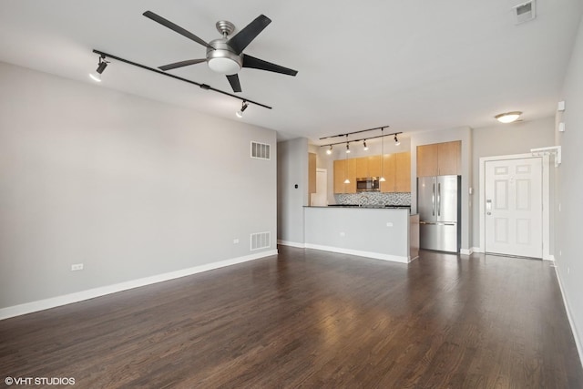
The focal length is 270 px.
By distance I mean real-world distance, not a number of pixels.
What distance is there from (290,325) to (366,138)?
5550mm

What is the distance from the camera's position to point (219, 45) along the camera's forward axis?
7.95ft

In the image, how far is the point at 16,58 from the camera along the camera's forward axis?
3.10 meters

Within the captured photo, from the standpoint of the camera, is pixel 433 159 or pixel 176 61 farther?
pixel 433 159

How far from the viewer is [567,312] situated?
3.10 metres

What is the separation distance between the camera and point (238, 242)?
5641 millimetres

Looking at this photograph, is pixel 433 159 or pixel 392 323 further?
pixel 433 159

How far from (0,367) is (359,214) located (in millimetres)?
5784

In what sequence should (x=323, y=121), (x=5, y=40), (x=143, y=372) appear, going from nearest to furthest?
(x=143, y=372) → (x=5, y=40) → (x=323, y=121)

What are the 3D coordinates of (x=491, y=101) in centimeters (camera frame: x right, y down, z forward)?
(331, -154, 448)

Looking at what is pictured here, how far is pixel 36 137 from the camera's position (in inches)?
132

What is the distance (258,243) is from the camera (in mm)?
6031

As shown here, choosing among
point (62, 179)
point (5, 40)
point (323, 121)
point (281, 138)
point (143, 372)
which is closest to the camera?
point (143, 372)

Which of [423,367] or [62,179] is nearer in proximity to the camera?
[423,367]

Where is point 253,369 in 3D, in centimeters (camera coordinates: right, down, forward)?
(-30, 138, 214)

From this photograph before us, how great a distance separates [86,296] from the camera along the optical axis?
12.1 feet

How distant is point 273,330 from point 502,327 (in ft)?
7.76

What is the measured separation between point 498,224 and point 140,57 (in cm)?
746

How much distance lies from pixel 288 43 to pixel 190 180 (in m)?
3.04

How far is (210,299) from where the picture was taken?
12.0 ft

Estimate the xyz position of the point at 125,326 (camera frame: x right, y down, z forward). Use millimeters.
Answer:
(-1778, 1413, 2898)

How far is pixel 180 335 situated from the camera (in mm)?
2684

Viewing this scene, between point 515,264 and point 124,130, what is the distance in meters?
7.39
